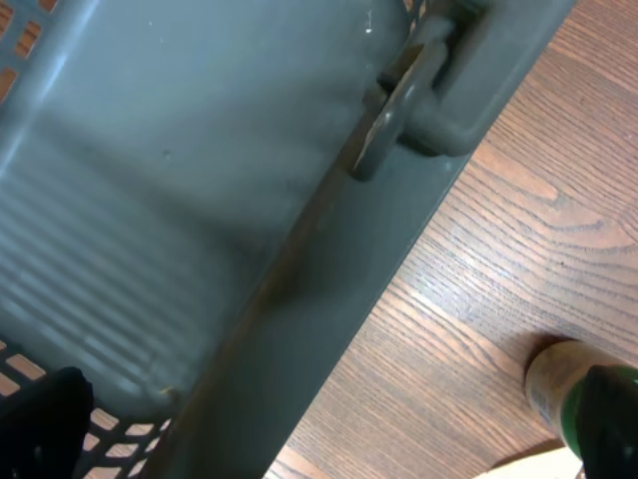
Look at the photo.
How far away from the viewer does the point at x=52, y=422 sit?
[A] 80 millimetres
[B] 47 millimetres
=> A
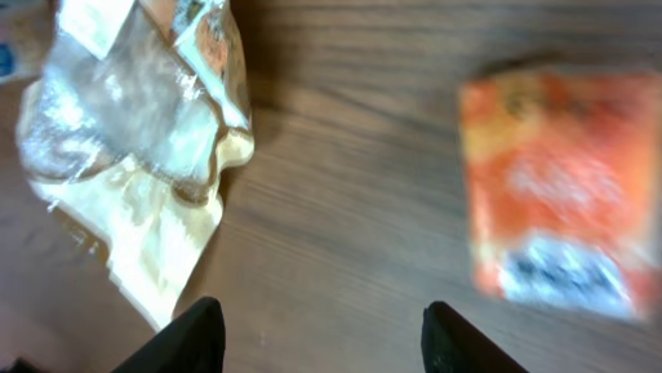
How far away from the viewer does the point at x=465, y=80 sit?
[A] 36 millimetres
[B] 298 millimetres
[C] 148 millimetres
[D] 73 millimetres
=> C
